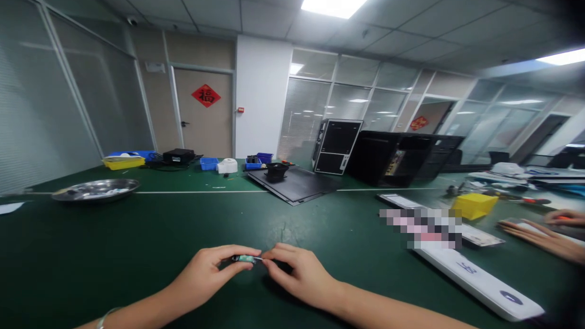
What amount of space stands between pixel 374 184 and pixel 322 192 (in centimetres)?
34.2

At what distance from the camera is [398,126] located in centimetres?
368.5

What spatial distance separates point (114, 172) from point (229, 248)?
34.90 inches

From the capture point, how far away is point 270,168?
0.734 meters

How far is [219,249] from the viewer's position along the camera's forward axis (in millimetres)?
219

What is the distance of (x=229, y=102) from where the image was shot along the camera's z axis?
2.533 meters

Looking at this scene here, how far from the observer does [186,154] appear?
0.880 m

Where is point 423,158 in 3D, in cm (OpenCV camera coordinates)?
(61.7, -3.8, 82.0)

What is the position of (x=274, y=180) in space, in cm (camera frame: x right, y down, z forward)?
(-9.0, 10.4, 72.3)

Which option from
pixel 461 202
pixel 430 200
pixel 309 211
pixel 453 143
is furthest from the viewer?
pixel 453 143

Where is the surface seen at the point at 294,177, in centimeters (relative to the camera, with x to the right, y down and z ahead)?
(0.4, 9.4, 80.8)

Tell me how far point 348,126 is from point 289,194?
0.571 m

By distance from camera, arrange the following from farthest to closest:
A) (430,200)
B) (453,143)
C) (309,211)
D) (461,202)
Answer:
(453,143)
(430,200)
(461,202)
(309,211)

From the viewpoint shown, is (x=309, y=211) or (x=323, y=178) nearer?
(x=309, y=211)

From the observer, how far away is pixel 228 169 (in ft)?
2.563

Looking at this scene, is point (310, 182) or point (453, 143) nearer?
point (310, 182)

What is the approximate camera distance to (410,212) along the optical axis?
505mm

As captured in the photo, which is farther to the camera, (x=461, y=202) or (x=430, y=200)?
(x=430, y=200)

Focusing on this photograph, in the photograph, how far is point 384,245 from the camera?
1.243 feet

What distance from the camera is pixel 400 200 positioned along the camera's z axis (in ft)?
2.151

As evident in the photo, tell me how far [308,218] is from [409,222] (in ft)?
0.998

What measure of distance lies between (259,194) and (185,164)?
574 mm

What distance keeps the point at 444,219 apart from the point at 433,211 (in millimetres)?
35
